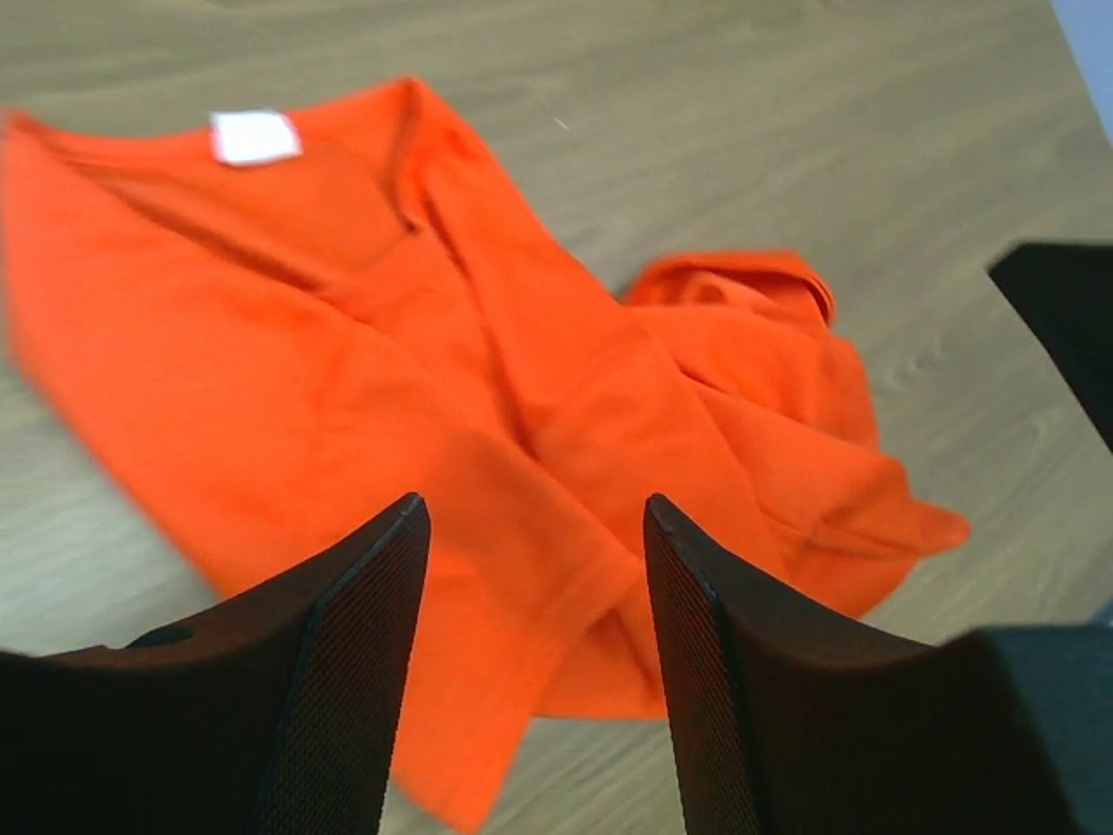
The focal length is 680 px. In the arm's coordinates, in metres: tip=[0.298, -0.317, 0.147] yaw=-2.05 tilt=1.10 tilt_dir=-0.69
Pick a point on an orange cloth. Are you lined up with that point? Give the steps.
Orange cloth: pixel (303, 340)
Where the gripper would land if lowered vertically: (420, 528)
Gap right in the image ≈ -0.048 m
Gap up in the image ≈ 0.065 m
Image right, in the arm's axes = (cos(yaw), sin(yaw)) = (cos(-2.05), sin(-2.05)) = (-0.461, -0.887)
Image up, in the arm's axes = (-sin(yaw), cos(yaw)) = (0.887, -0.461)
Move = gap right × image right + gap up × image up = -0.048 × (-0.461, -0.887) + 0.065 × (0.887, -0.461) = (0.080, 0.013) m
New position = tip + move = (0.298, -0.317) + (0.080, 0.013) = (0.378, -0.304) m
Distance to move = √(0.080² + 0.013²) = 0.081 m
Lined up (within 0.02 m)? 0.081 ≥ 0.02, so no
